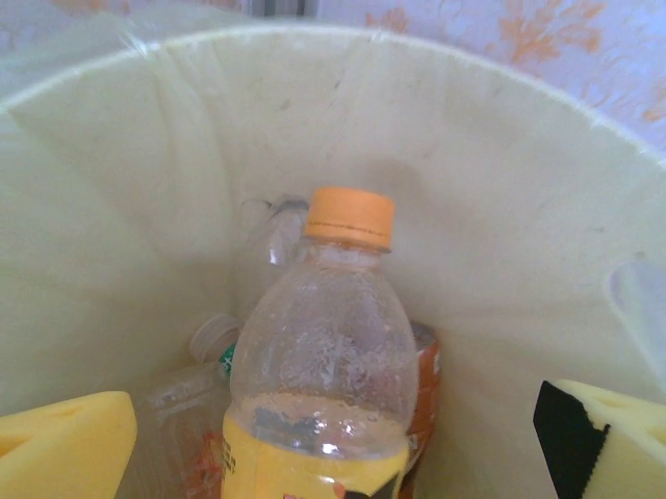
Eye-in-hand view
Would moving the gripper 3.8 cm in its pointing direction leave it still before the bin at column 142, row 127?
yes
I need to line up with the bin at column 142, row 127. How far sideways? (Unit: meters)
left by 0.064 m
